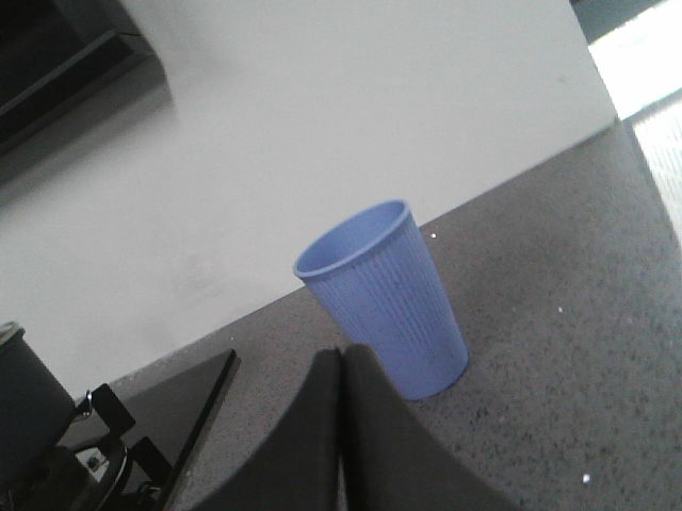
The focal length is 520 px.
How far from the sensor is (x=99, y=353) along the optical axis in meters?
0.694

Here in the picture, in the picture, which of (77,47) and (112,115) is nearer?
(77,47)

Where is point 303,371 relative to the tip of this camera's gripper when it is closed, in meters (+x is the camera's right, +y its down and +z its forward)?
(-0.037, 0.076, 0.329)

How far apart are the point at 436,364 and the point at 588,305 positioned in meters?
0.099

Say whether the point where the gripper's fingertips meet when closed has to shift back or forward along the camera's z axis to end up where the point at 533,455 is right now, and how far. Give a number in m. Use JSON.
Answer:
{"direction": "forward", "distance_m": 0.126}

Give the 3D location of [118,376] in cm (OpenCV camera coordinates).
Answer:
(-30.3, 17.7, 70.4)

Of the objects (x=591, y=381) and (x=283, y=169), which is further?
(x=283, y=169)

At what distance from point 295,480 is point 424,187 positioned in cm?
53.9

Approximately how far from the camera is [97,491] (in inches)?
15.89

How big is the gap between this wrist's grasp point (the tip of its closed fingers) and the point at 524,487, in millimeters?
157

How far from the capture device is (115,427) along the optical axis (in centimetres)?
46.8

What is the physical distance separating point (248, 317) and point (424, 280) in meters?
0.378

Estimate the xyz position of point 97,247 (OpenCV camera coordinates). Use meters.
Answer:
(-0.304, 0.004, 0.644)

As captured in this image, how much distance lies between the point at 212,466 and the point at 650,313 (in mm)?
307

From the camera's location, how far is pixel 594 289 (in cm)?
32.9

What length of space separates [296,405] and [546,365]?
0.240m

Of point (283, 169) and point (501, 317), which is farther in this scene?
point (283, 169)

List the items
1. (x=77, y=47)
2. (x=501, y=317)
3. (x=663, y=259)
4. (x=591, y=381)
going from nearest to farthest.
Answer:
(x=591, y=381) < (x=663, y=259) < (x=501, y=317) < (x=77, y=47)

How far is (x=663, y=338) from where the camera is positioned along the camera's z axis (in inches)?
10.41

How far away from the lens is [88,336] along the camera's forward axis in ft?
2.256

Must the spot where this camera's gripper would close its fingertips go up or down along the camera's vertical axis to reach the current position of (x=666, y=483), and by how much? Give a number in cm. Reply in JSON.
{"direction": "down", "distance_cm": 5.9}

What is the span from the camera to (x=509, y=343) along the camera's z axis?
325 millimetres

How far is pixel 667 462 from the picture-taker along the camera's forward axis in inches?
8.15

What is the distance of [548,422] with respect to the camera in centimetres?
25.5

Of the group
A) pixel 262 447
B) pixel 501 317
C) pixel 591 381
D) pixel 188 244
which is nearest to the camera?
pixel 262 447

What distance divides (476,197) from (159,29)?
0.383m

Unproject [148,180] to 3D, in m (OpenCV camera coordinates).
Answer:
(-0.229, -0.075, 0.610)
